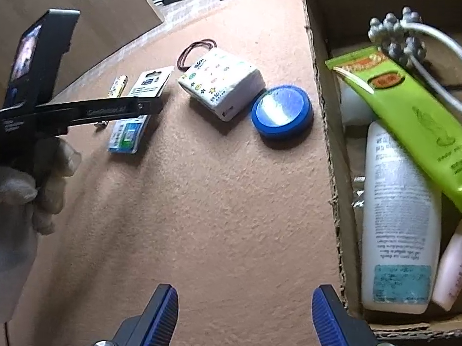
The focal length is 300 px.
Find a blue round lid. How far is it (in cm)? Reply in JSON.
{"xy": [281, 114], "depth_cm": 22.5}
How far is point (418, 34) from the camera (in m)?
0.20
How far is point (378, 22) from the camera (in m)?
0.17
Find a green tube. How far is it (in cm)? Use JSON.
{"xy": [425, 127], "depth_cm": 14.2}
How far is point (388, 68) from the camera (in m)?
0.17
